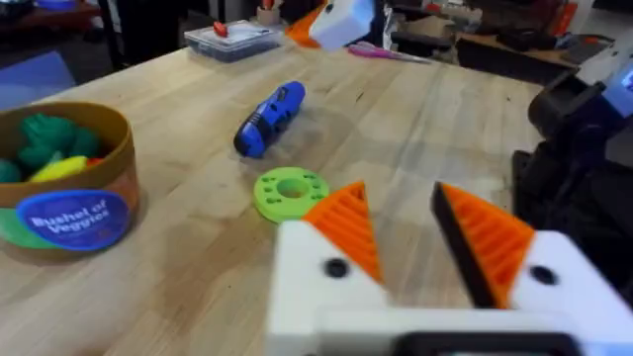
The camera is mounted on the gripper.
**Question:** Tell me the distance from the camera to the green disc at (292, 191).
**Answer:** 43.5 centimeters

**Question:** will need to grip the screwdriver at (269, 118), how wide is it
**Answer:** 5.1 centimeters

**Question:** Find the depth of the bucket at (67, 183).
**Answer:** 27.7 centimeters

